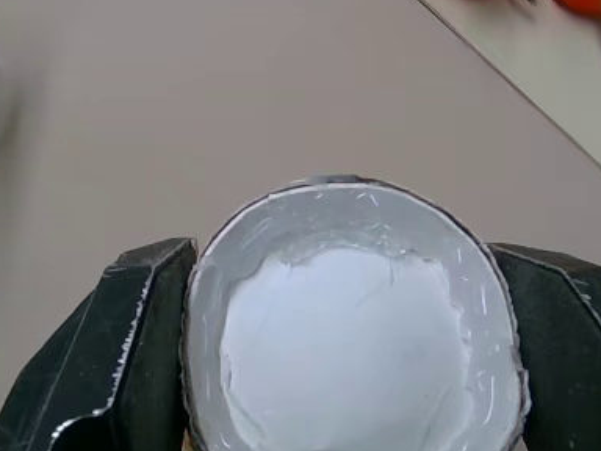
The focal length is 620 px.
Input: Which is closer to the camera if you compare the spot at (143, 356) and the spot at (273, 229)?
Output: the spot at (143, 356)
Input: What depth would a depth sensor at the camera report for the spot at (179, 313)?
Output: approximately 3.5 inches
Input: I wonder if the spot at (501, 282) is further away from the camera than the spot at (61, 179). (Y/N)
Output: N
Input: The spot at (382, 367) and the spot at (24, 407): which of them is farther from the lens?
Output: the spot at (382, 367)
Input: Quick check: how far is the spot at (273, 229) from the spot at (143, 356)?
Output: approximately 1.2 inches
